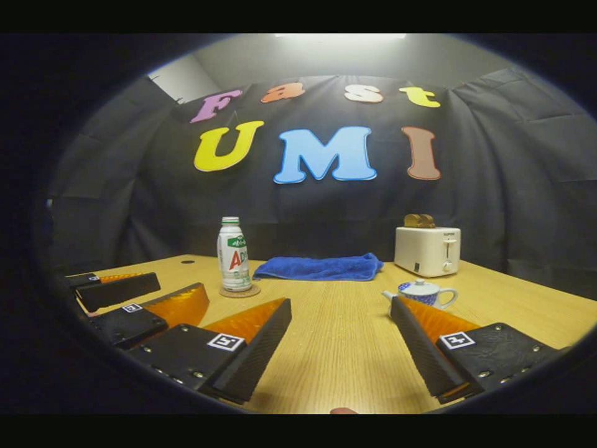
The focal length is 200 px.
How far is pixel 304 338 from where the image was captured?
222 millimetres

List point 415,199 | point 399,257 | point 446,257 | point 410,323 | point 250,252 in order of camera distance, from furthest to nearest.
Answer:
point 250,252 > point 415,199 > point 399,257 > point 446,257 > point 410,323

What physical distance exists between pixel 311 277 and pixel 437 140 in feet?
2.630

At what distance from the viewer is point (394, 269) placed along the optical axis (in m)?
0.559

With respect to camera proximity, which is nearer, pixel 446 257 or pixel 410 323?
pixel 410 323

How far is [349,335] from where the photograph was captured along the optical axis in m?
0.220

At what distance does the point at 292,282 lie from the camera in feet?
1.598

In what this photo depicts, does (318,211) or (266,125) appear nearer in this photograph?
(318,211)

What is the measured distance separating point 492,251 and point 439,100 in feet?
2.920

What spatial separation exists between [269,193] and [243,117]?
1.656 feet

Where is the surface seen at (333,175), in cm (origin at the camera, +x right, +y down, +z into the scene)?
(12.5, -20.5, 69.8)

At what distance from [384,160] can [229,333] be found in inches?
29.73

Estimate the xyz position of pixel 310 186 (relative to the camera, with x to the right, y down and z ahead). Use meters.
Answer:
(0.040, -0.158, 0.718)

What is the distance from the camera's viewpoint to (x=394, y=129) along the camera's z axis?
66.7 cm

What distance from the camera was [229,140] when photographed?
80.7 centimetres

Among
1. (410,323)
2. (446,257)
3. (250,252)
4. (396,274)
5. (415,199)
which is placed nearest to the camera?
(410,323)

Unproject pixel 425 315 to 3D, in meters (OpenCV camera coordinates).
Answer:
(0.081, 0.069, 0.096)

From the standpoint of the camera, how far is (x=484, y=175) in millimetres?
499

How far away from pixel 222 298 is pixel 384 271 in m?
0.463

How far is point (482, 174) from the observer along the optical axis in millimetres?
509

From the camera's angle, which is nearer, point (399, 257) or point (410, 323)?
point (410, 323)

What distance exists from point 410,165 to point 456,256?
43.8 cm

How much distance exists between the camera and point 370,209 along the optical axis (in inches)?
26.46
